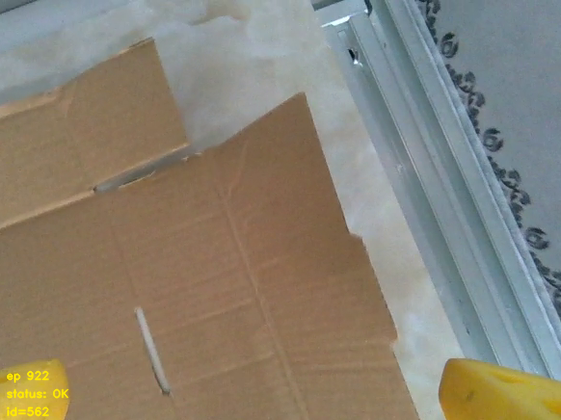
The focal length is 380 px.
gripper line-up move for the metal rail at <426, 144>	9.0 centimeters to the right, 3.0 centimeters up.
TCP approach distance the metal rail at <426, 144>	12.8 centimeters.
